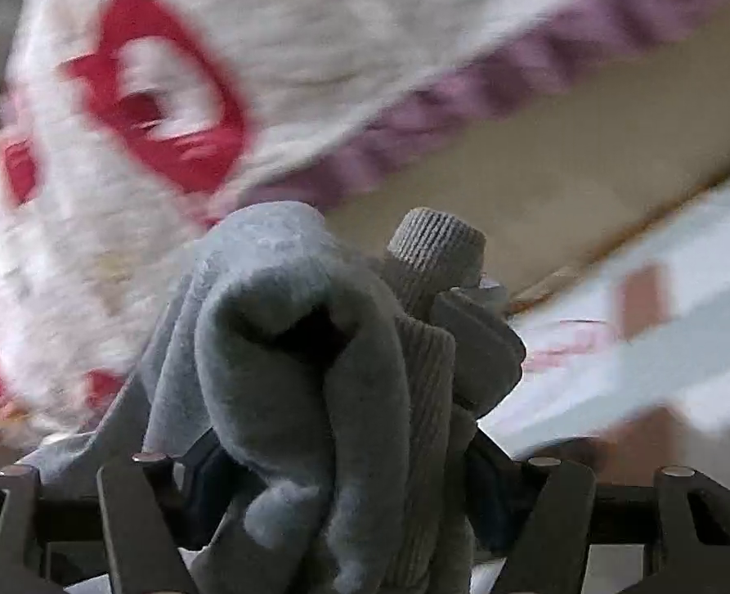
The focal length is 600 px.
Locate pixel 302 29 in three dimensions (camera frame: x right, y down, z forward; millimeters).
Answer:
(-44, -194, 402)

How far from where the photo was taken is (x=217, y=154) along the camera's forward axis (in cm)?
47.5

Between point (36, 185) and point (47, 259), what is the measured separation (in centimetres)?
10.5

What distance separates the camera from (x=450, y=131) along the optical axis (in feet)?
1.38

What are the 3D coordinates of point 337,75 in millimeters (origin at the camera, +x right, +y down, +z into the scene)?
(-19, -161, 416)

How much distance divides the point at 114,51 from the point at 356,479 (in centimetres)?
47.3

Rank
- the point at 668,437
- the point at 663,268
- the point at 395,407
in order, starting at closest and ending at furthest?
the point at 395,407
the point at 668,437
the point at 663,268

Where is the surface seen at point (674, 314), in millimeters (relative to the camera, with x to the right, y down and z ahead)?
(178, 11, 312)

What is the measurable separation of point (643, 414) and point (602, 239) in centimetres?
19.2

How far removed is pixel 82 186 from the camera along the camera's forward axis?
21.47 inches

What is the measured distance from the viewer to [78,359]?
749 mm

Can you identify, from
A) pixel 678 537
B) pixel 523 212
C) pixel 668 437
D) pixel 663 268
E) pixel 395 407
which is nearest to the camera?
pixel 678 537

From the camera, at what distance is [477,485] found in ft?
0.33

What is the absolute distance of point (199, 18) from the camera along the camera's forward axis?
41.8cm

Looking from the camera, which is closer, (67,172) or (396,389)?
(396,389)

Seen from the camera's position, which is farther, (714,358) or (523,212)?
(523,212)

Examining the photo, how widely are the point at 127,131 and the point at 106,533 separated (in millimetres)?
485

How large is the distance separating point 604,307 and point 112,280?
504 millimetres

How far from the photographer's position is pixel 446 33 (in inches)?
14.23

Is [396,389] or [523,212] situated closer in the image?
[396,389]

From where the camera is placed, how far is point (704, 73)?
12.55 inches

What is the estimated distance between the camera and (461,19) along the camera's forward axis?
0.35m

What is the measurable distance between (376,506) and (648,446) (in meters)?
0.21
